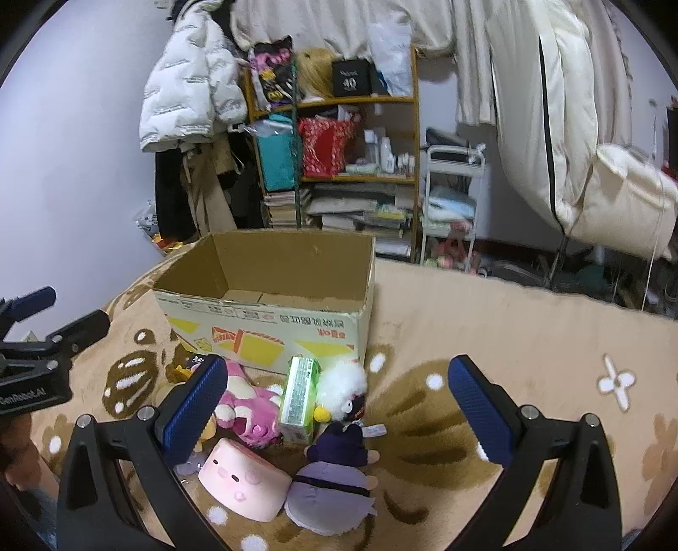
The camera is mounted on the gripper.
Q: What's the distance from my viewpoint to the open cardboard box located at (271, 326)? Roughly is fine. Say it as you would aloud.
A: twenty-four centimetres
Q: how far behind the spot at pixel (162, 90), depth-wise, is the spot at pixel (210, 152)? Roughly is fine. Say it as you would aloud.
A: thirty-nine centimetres
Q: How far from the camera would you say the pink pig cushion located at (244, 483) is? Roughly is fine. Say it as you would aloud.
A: fifteen centimetres
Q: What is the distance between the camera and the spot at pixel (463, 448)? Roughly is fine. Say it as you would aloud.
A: nineteen centimetres
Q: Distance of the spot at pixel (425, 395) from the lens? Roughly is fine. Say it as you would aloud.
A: twenty-five centimetres
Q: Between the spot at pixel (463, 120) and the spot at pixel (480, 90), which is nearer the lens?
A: the spot at pixel (480, 90)
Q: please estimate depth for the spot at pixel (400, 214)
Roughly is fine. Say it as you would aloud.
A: one hundred five centimetres
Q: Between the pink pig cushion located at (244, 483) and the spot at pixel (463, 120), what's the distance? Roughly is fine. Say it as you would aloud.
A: one hundred nineteen centimetres
